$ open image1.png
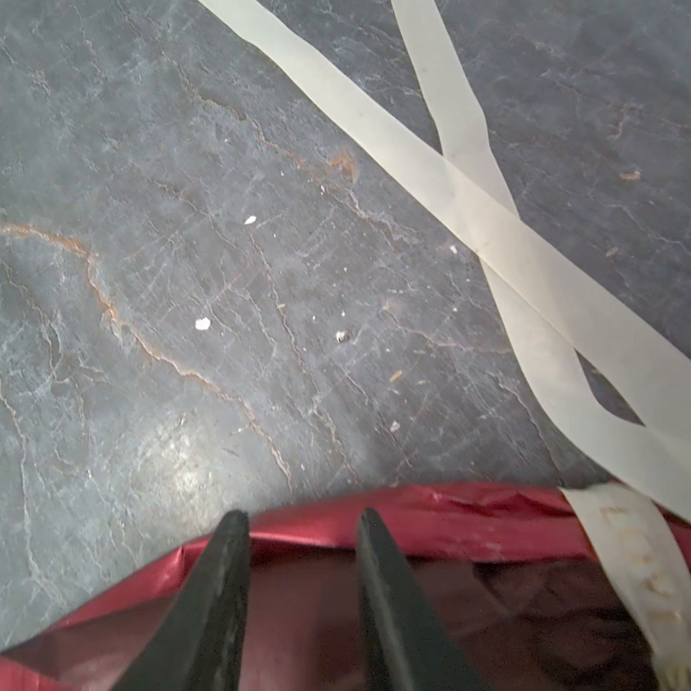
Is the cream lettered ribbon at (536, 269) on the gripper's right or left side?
It's right for the cream lettered ribbon at (536, 269).
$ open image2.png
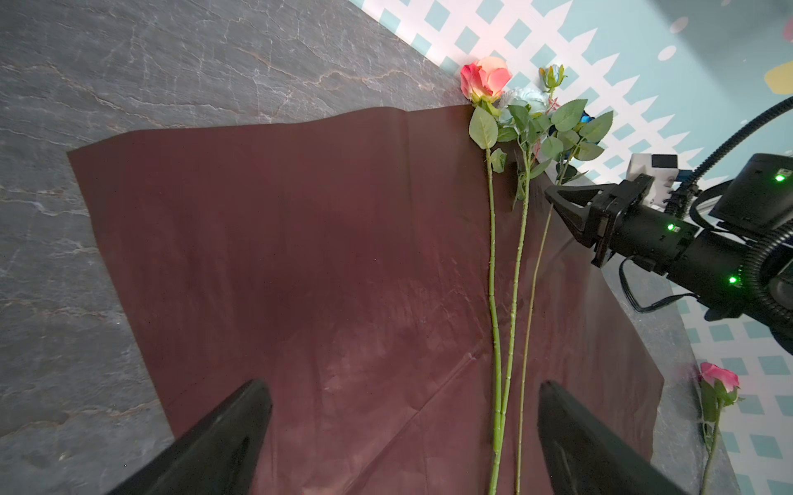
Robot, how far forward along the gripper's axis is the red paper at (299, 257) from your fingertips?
Still 138 millimetres.
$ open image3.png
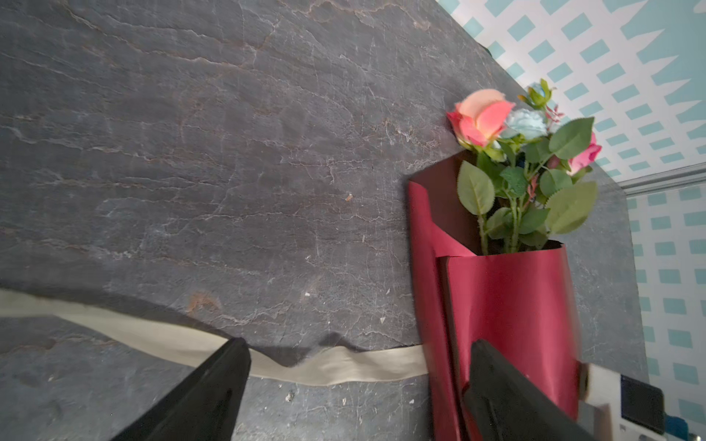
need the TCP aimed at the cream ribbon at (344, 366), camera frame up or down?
Shift down, then it points at the cream ribbon at (344, 366).
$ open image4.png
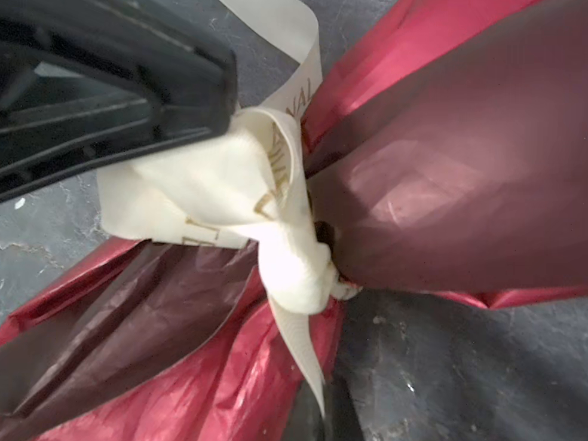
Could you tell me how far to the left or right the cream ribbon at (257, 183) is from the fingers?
Looks like 12 millimetres to the left.
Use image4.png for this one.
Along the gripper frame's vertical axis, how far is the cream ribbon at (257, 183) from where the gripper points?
Go 50 millimetres up.
